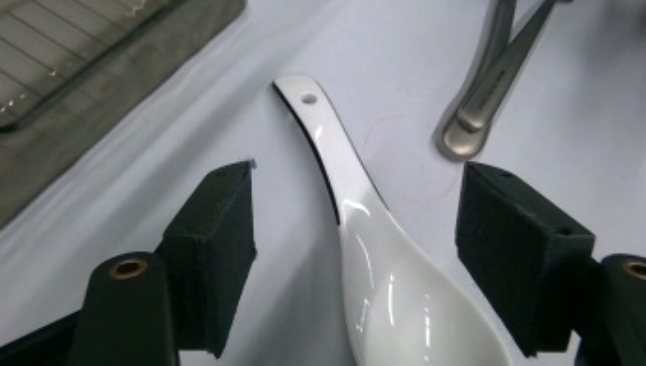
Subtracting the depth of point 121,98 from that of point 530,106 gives 5.4 cm.
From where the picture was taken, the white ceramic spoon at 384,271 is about 11.8 cm away.
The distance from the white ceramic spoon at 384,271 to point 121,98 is 10.3 cm.
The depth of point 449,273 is 14.1 cm.
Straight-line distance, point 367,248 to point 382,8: 12.9 cm.
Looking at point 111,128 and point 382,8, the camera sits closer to point 111,128.
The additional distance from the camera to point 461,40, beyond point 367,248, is 6.8 cm.
